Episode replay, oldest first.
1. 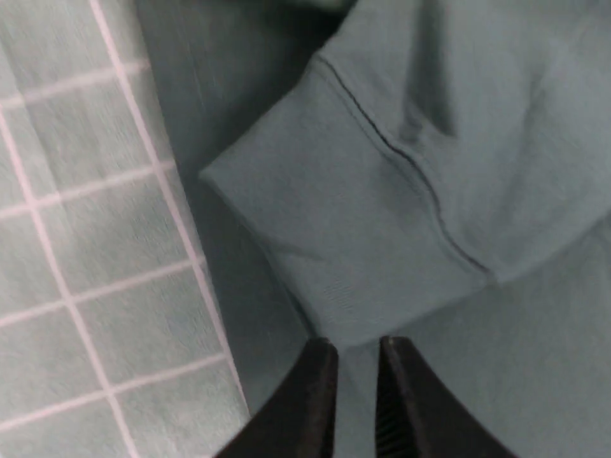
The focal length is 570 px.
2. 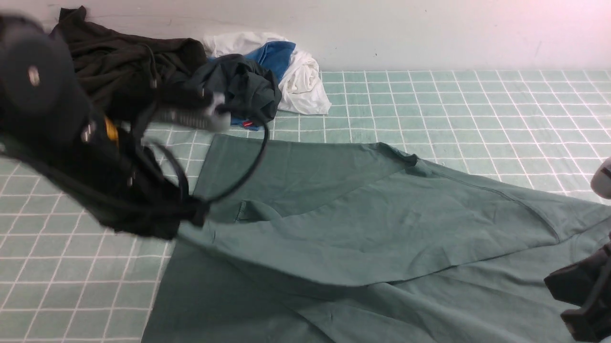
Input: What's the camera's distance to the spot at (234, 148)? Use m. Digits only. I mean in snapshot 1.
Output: 0.205
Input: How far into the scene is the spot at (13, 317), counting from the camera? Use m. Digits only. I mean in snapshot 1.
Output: 0.220
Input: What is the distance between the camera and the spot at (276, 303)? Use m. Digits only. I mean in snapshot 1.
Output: 0.218
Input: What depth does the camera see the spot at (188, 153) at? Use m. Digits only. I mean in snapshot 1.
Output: 0.220
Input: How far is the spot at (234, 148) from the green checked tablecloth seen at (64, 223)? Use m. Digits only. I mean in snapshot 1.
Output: 0.070
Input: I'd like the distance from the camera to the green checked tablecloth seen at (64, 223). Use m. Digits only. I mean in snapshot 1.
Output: 0.220
